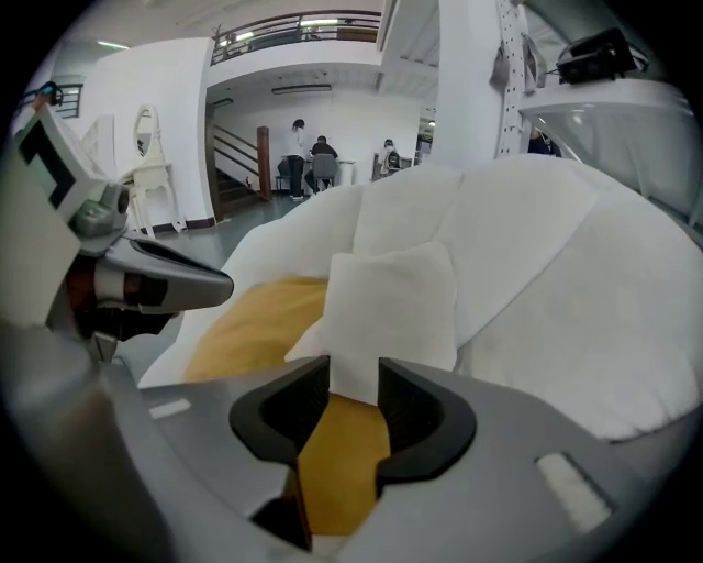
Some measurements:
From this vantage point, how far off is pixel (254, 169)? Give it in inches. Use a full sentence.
Pixel (254, 169) appears at a camera distance of 93.6 inches.
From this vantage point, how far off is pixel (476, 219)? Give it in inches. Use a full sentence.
Pixel (476, 219) appears at a camera distance of 8.4 inches.
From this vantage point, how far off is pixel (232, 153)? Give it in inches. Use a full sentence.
Pixel (232, 153) appears at a camera distance of 85.3 inches.
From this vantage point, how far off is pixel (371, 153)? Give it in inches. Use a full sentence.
Pixel (371, 153) appears at a camera distance of 118.9 inches.
